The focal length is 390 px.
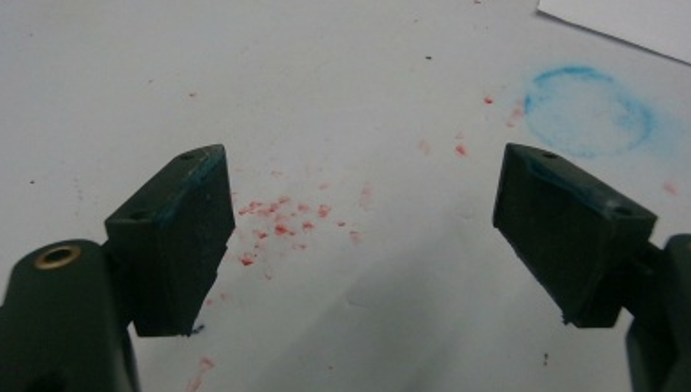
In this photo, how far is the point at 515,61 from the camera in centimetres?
17.5

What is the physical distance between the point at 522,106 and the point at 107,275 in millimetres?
158

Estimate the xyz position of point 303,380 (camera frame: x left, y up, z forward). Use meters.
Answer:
(0.013, -0.057, 0.119)

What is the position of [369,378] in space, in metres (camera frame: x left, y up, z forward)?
(-0.007, -0.055, 0.116)

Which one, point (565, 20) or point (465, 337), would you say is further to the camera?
point (565, 20)

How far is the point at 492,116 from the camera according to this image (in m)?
0.161

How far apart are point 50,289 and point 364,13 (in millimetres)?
198

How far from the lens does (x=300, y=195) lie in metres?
0.155

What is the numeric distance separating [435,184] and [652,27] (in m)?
0.127

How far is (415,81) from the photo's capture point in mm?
178

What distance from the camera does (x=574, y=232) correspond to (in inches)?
3.22

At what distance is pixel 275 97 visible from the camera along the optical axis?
0.615 ft

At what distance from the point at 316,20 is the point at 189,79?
77 millimetres

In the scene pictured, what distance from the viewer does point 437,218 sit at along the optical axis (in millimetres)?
140

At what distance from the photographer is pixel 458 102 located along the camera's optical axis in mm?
168

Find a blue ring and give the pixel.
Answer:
[590,111]

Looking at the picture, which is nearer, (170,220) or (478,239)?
(170,220)

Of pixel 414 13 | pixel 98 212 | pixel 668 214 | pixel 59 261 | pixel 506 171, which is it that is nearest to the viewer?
pixel 59 261
